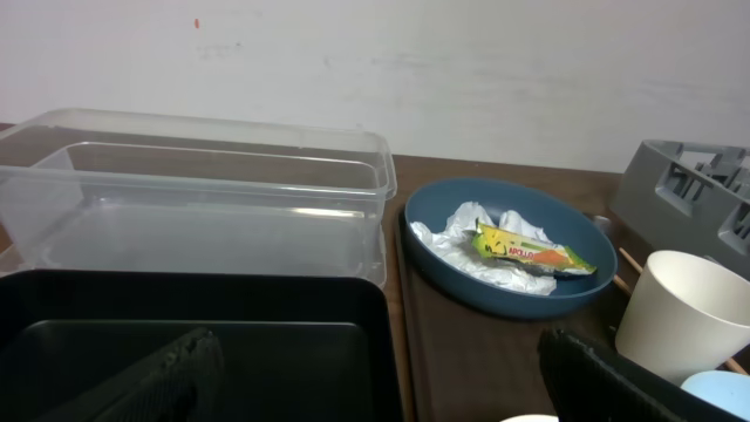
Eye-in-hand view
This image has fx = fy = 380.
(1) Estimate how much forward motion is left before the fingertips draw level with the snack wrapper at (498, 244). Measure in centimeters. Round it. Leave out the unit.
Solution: 24
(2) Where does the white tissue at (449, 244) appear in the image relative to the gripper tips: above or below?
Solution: Above
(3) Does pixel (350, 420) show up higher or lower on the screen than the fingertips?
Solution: Lower
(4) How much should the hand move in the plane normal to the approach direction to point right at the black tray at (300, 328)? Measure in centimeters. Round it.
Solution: left by 6, down by 14
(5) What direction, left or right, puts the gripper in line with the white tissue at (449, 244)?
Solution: right
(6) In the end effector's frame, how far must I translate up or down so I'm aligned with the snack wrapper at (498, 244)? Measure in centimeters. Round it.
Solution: down by 11
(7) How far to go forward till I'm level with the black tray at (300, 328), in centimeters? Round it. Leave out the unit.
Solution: 16
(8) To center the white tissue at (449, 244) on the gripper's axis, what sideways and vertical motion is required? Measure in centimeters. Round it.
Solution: right by 7, down by 13
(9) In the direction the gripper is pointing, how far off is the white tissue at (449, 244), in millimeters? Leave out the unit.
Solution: 271
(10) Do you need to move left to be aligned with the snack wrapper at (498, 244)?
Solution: No
